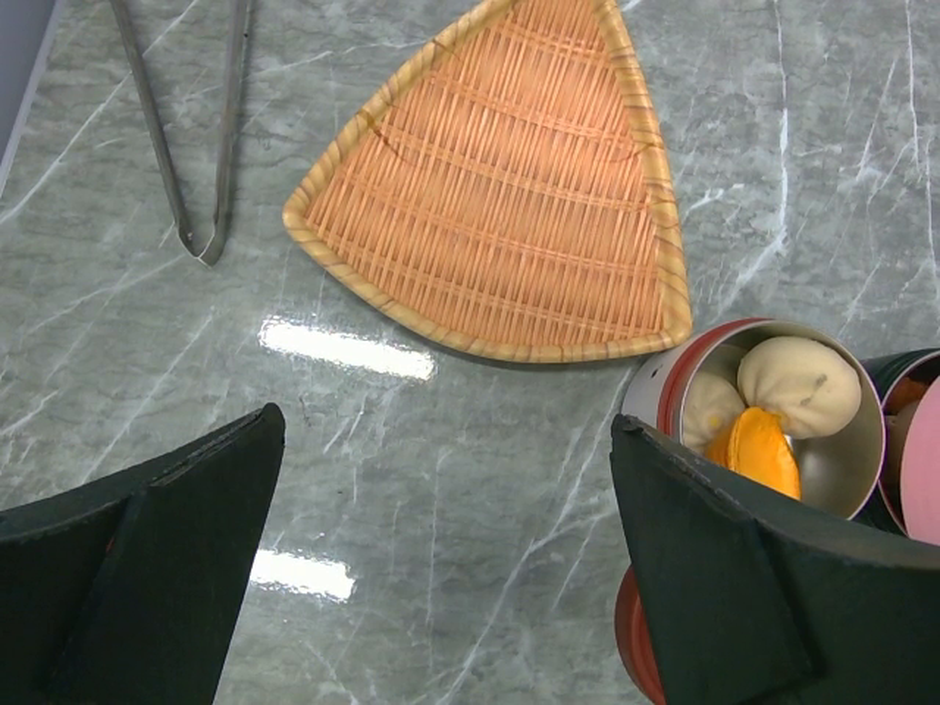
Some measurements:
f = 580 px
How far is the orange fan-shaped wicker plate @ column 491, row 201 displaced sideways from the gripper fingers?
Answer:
1.7 cm right
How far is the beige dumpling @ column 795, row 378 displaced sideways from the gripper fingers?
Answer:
16.7 cm right
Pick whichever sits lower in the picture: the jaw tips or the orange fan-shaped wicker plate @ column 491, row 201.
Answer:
the jaw tips
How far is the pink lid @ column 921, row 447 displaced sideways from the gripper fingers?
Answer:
23.0 cm right
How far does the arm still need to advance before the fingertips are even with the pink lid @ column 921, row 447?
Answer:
6.6 cm
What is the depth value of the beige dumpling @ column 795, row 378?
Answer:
28.4 cm
